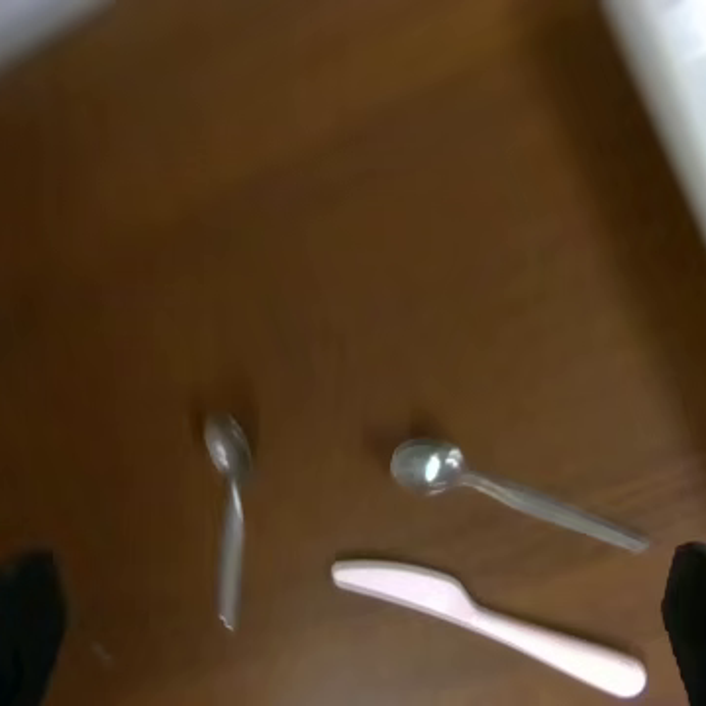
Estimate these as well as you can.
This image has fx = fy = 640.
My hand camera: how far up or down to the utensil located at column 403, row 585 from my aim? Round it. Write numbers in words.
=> Down twenty centimetres.
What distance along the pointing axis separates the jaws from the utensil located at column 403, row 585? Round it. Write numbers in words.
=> Twenty centimetres.
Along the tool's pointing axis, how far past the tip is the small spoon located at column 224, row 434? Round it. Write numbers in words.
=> Twenty-five centimetres.
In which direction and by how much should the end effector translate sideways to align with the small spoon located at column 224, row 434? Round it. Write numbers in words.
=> Left nine centimetres.
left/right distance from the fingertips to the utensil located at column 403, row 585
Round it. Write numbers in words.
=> Right two centimetres.
